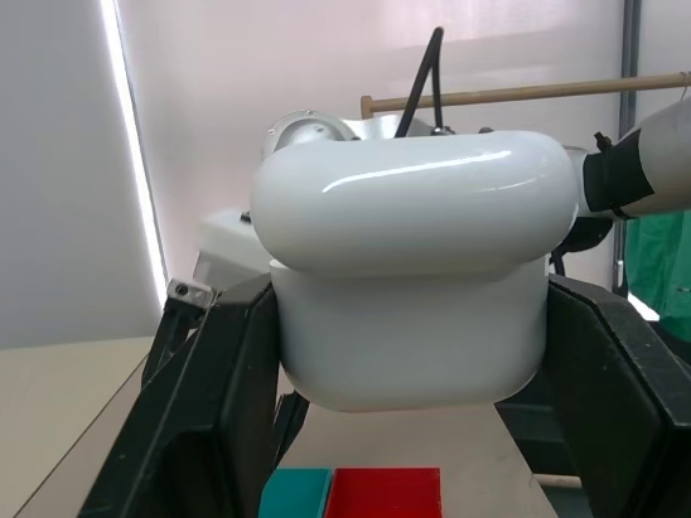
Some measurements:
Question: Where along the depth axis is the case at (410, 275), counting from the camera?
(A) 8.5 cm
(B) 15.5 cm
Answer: (A) 8.5 cm

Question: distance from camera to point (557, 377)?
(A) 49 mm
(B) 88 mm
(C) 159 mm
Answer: (B) 88 mm

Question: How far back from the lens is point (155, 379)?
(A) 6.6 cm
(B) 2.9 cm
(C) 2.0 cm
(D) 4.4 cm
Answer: (A) 6.6 cm

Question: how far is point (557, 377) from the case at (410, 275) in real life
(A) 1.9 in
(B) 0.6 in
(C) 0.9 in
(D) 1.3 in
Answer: (D) 1.3 in

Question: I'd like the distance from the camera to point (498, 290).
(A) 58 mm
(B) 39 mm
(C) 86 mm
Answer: (C) 86 mm

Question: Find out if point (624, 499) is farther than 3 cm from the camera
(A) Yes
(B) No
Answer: (A) Yes

